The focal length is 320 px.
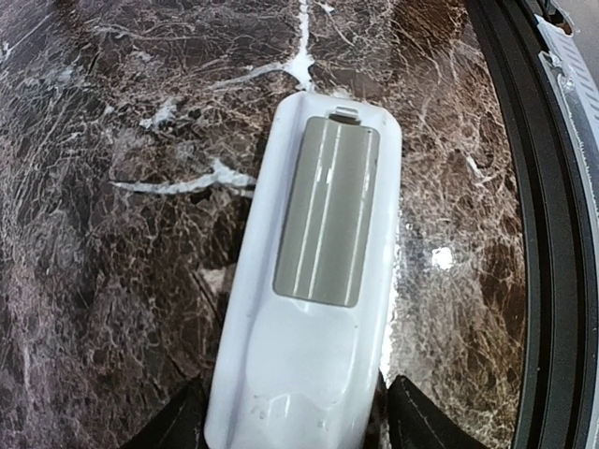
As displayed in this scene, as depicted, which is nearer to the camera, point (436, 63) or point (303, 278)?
point (303, 278)

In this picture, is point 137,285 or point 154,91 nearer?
point 137,285

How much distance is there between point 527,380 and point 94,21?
30.9 cm

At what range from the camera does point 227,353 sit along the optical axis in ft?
0.279

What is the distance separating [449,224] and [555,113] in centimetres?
12.8

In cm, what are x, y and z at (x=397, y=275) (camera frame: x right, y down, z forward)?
(3.9, 1.8, 11.2)

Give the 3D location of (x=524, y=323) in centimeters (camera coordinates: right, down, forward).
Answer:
(9.9, 4.2, 10.8)

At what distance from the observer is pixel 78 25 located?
152mm

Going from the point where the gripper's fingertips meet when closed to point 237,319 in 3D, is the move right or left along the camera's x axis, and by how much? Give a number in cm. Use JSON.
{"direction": "left", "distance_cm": 1.8}

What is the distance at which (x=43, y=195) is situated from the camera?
0.376ft

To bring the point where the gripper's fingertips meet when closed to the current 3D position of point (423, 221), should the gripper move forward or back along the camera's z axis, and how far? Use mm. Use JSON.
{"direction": "forward", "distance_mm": 27}

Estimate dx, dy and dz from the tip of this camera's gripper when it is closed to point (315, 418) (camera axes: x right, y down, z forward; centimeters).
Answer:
(0.4, -0.3, -1.8)

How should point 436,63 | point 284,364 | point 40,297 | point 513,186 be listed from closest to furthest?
point 284,364 < point 40,297 < point 513,186 < point 436,63

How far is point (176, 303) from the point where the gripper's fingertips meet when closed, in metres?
0.052

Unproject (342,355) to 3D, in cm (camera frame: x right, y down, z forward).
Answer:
(1.4, 3.6, 8.3)

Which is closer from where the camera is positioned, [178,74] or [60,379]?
[60,379]

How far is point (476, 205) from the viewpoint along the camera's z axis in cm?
12.3

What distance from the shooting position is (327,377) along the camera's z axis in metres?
0.080

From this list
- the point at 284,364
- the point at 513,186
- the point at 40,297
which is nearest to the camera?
the point at 284,364

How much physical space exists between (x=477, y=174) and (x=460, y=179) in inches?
0.43

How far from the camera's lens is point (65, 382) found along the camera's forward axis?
0.092 m

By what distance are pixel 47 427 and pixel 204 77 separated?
170 mm

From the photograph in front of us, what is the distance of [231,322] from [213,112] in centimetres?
8.9

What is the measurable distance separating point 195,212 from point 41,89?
13.2 centimetres

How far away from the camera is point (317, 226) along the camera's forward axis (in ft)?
0.300

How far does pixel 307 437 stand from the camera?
0.238 feet

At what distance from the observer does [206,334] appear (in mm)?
103
